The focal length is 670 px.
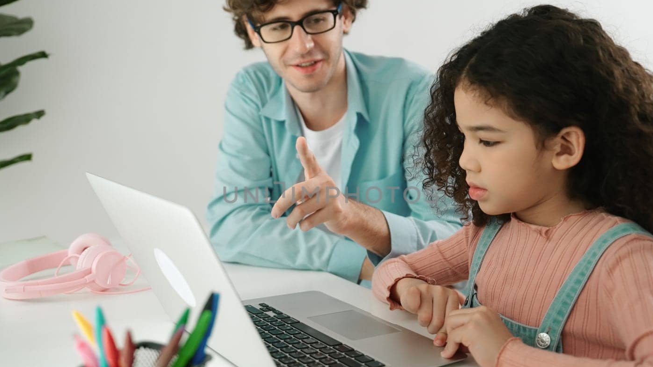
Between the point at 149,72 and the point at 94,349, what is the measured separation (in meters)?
1.92

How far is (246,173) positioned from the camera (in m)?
1.62

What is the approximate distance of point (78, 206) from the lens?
2264 millimetres

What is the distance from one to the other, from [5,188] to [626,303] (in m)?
1.95

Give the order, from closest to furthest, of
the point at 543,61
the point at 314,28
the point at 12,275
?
1. the point at 543,61
2. the point at 12,275
3. the point at 314,28

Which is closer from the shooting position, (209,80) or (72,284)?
(72,284)

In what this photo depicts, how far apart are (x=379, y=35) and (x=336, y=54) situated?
3.50 feet

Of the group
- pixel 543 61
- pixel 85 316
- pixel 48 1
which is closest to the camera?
pixel 543 61

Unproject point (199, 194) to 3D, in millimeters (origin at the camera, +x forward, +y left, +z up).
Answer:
(2480, 468, -42)

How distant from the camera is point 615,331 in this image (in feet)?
2.53

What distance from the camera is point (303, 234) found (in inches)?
53.7

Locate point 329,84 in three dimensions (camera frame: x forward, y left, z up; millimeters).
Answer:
(1694, -7, 247)

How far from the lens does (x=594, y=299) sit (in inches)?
31.2

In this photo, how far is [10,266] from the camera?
1.30m

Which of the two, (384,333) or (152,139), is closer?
(384,333)

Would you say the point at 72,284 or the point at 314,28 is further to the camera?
the point at 314,28

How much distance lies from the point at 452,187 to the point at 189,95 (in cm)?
147

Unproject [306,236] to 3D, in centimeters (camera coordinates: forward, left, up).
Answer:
(137, 4, -11)

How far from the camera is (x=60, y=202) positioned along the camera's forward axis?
2.24 m

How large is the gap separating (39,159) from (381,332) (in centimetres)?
162

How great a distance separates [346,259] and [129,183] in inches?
49.2

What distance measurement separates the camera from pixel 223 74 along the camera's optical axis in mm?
2429

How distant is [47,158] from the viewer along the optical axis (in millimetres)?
2181
